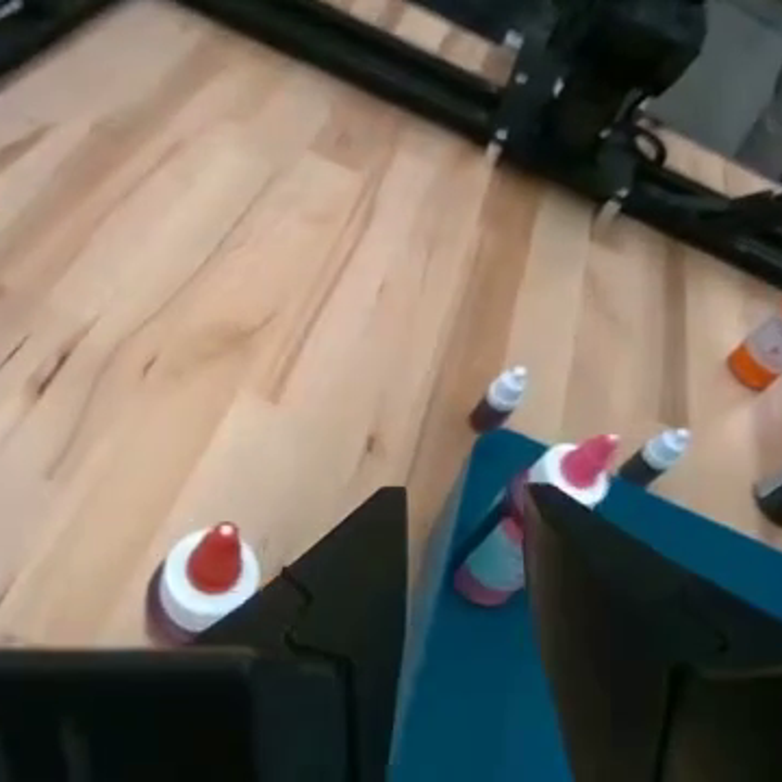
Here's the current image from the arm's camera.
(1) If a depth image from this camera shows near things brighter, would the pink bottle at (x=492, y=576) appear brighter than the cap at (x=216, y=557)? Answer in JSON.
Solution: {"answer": "no"}
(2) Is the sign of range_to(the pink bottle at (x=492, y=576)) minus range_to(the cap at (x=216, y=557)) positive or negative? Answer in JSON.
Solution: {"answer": "positive"}
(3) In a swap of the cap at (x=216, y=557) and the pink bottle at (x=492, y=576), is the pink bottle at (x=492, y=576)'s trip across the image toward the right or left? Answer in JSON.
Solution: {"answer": "left"}
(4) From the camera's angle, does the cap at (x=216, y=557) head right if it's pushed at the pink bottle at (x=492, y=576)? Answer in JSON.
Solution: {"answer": "yes"}
